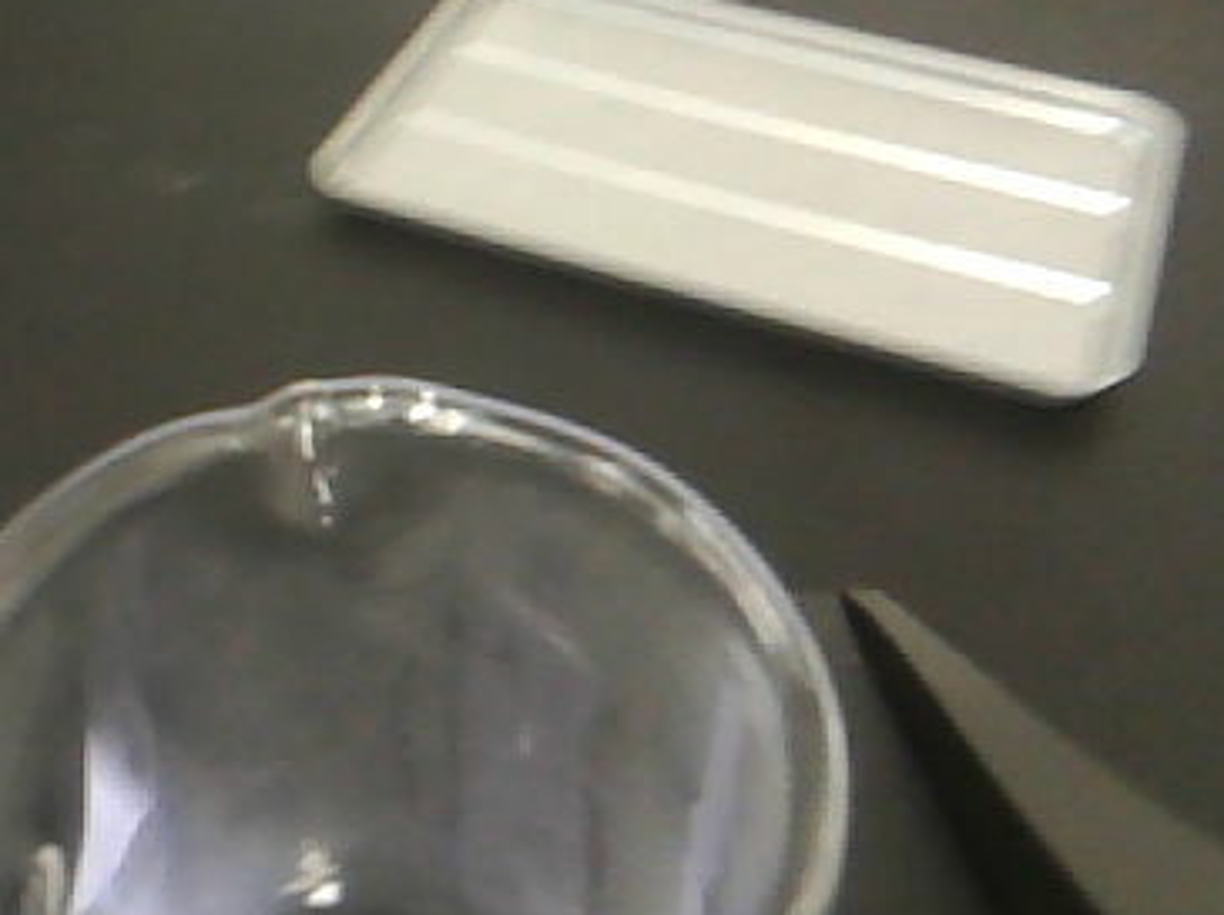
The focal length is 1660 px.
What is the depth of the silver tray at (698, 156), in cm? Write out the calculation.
True size ≈ 24.4 cm
Edge pixels: (378, 84), (1160, 261)
Apparent size = √((1160 − 378)² + (261 − 84)²) = 802 px
Depth = focal length × true size ÷ apparent size = 1660 × 24.4 ÷ 802 = 50.5 cm
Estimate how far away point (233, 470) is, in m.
0.121
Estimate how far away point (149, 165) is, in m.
0.536
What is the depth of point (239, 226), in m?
0.512
